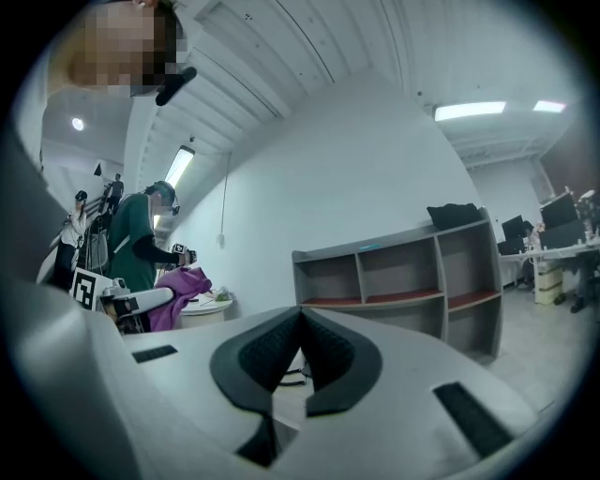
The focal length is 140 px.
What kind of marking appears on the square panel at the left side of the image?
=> A black-and-white fiducial-style pattern
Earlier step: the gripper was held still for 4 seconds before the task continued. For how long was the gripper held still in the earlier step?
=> The gripper was held still for 4 seconds.
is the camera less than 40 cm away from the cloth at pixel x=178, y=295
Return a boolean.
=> true
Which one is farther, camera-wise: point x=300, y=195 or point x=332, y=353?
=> point x=300, y=195
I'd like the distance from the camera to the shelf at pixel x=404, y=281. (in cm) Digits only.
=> 53.0
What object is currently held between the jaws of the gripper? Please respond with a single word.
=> Nothing
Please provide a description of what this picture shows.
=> A fisheye view over a gripper with dark jaws shows a white-walled room containing a grey shelving unit, a person in a green top near a purple cloth, and desks with monitors on the right.
